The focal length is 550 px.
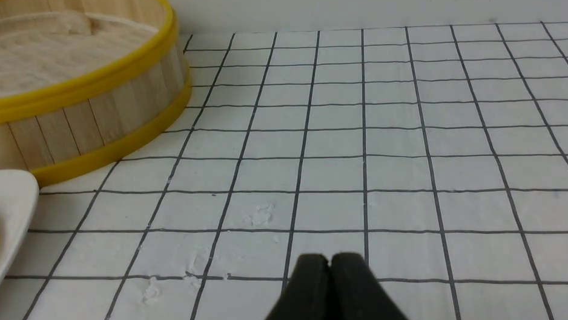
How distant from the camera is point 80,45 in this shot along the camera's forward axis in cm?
55.6

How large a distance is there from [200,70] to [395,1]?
0.22 metres

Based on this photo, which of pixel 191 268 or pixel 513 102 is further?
pixel 513 102

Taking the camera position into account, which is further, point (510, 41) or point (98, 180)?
point (510, 41)

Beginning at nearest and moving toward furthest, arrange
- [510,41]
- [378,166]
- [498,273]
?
[498,273], [378,166], [510,41]

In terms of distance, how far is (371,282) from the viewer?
0.10 meters

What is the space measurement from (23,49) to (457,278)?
47.1cm

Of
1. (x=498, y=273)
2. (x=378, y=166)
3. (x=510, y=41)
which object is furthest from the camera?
(x=510, y=41)

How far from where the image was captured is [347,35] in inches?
23.84

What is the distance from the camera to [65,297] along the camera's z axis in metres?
0.33

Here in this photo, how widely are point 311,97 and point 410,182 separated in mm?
149

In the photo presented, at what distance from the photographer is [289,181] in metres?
0.40

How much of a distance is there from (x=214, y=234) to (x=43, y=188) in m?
0.15

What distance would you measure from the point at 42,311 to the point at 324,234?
17.1 cm

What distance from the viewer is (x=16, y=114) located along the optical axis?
0.39 m

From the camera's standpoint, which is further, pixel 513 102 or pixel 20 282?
pixel 513 102

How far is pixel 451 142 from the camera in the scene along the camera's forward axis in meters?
0.42

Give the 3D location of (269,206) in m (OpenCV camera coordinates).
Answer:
(-0.010, 0.032, 0.381)

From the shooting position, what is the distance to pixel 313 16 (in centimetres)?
61.1

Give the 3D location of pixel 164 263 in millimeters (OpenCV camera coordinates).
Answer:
(-74, 64, 346)

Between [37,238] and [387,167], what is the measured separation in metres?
0.25

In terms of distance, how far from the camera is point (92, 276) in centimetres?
34.4

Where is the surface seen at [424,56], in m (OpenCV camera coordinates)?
(0.142, -0.105, 0.546)
